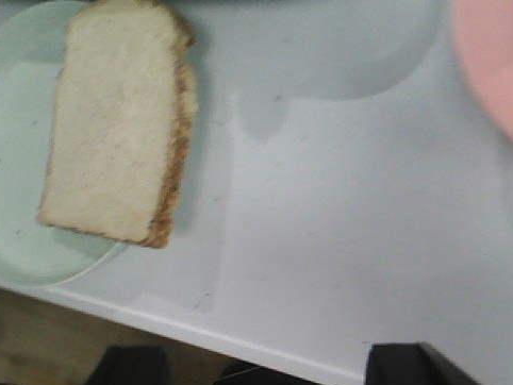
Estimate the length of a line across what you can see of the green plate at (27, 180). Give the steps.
Physical size: about 17.7 cm
Opposite edges: (2, 26), (44, 284)
Size in the image = sqrt((44 - 2)^2 + (284 - 26)^2) = 261 px
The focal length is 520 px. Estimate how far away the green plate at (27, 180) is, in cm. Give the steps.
Distance = focal length * physical size / size in the image = 520 * 17.7 / 261 = 35.3 cm
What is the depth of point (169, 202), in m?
0.27
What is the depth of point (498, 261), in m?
0.24
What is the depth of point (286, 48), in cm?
29.4
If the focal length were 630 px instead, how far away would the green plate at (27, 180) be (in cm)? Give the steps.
Distance = focal length * physical size / size in the image = 630 * 17.7 / 261 = 42.7 cm
